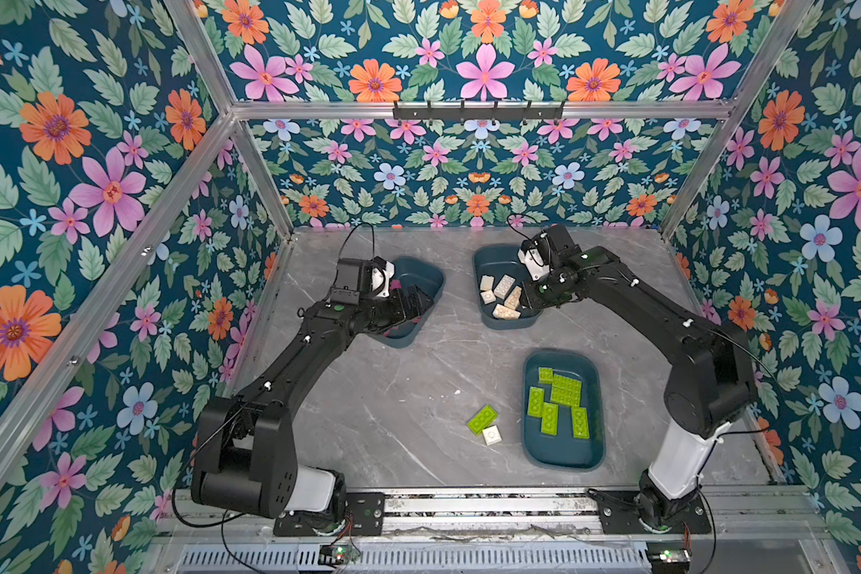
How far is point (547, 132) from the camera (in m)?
1.01
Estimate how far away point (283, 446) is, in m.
0.44
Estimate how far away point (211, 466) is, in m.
0.43
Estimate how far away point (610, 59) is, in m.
0.87
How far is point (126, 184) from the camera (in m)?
0.68
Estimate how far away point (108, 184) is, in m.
0.65
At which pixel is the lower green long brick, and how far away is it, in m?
(487, 414), 0.870 m
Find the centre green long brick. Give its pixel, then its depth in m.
(536, 401), 0.884 m
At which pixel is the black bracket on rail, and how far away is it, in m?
(462, 114), 0.933 m
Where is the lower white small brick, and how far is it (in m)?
(491, 435), 0.837 m
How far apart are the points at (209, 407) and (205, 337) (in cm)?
55.4
